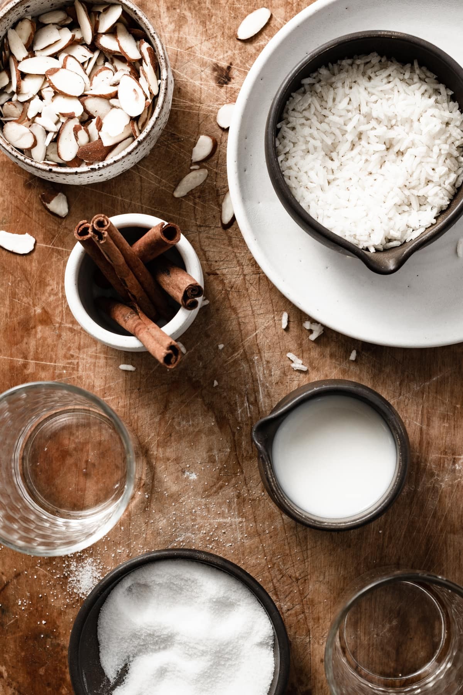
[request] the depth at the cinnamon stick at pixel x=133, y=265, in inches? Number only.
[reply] 16.9
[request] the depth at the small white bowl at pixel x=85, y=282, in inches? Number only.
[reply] 18.0
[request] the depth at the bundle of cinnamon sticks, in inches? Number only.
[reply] 17.2
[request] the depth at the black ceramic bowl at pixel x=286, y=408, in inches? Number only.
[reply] 17.3
